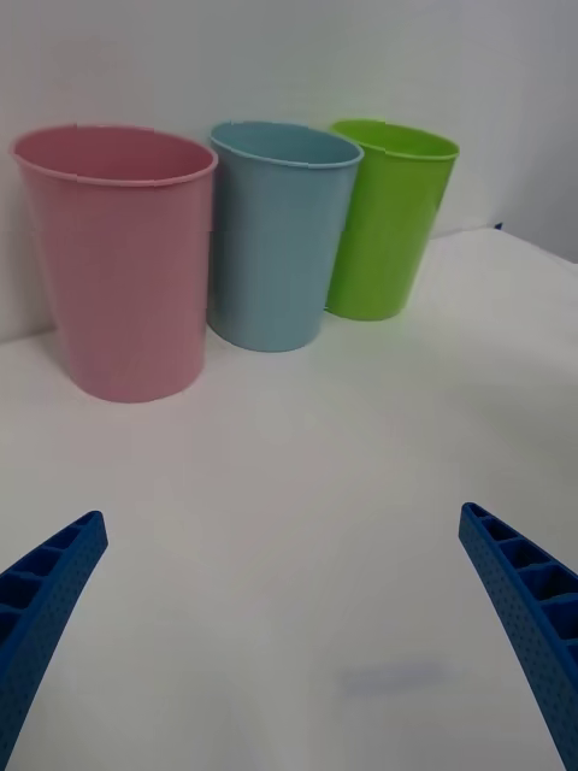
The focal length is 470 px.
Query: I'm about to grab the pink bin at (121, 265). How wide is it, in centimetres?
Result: approximately 14.5 cm
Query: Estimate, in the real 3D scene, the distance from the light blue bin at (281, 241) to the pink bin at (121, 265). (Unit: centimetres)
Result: approximately 17.3 cm
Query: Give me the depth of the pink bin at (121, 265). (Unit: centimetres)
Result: approximately 38.6 cm
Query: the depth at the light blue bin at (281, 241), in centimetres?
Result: approximately 48.8 cm
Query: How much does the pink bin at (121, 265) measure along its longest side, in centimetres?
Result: approximately 26.7 cm
